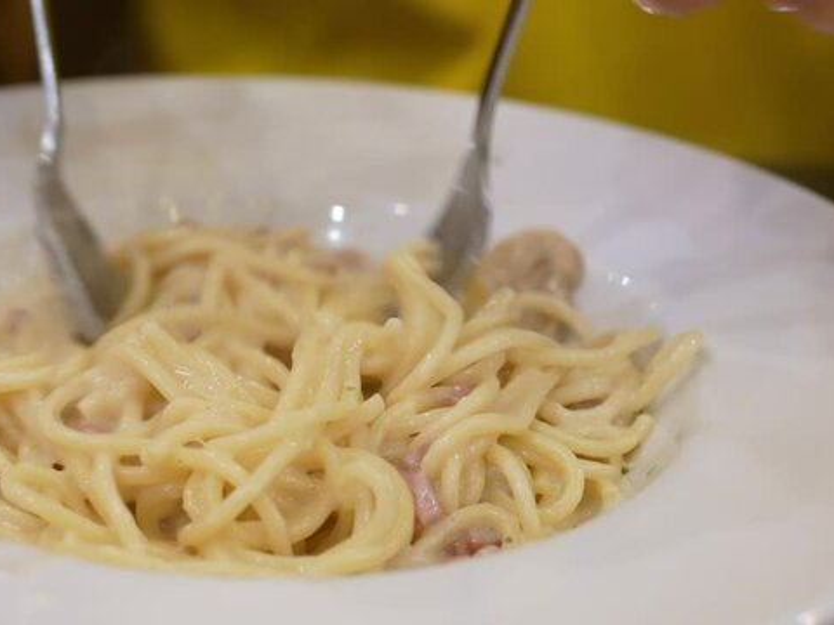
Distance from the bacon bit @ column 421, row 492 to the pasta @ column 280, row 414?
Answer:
It's about 32mm.
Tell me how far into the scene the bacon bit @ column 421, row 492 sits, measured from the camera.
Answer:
Estimated at 408mm.
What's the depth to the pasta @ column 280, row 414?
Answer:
Depth: 415mm.
